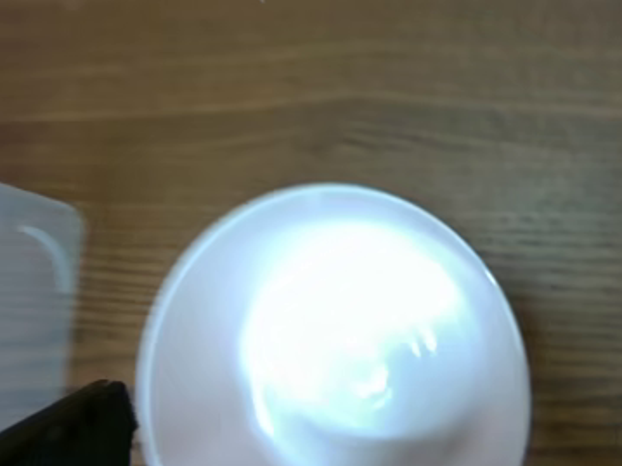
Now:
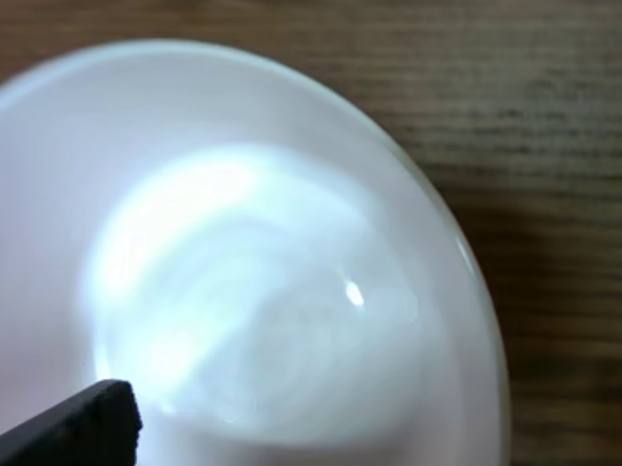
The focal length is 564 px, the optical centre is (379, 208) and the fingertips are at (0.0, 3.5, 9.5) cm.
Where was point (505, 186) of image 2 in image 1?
[524, 265]
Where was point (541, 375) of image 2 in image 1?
[550, 388]
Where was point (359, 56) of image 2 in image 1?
[430, 183]
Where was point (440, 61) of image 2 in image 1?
[482, 187]
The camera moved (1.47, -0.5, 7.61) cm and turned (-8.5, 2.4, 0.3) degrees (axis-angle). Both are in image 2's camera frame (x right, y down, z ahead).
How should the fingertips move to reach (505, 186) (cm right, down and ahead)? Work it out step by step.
Match in image 1: (524, 265)
Lens distortion: small
Without the rotation = (524, 265) rotated by (8.5, -2.4, -0.3) degrees = (499, 180)
Parallax in x = 499 - 505 = -6 px, too small to triangulate
Depth by eye ≈ 12.8 cm
Right of the camera = (x - centre x) × depth / focal length = (505 - 379) × 12.8 / 564 = 2.9 cm
Down from the camera = (y - centre y) × depth / focal length = (186 - 208) × 12.8 / 564 = -0.5 cm
Offset = (right, down, depth) - fingertips = (2.9, -0.5, 12.8) - (0.0, 3.5, 9.5) = (2.9, -4.0, 3.3) cm
If I closed now, would that point be between the fingertips? no
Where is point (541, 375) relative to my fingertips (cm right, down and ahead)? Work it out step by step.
Match in image 1: (550, 388)
Lens distortion: small
Without the rotation = (550, 388) rotated by (8.5, -2.4, -0.3) degrees = (520, 297)
Parallax in y = 297 - 375 = -78 px
Pixels from centre = 297 - 208 = 89 px
Depth = (focal length × move down - pixels from centre × move ahead) / parallax = (564 × (-0.5) - 89 × 7.61) / (-78) = (-282 - 677.29) / (-78) = -959.29 / (-78) = 12.3 cm
Right of the camera = (x - centre x) × depth / focal length = (541 - 379) × 12.3 / 564 = 3.5 cm
Down from the camera = (y - centre y) × depth / focal length = (375 - 208) × 12.3 / 564 = 3.6 cm
Offset = (right, down, depth) - fingertips = (3.5, 3.6, 12.3) - (0.0, 3.5, 9.5) = (3.5, 0.1, 2.8) cm
If I closed now, would that point be between the fingertips? no
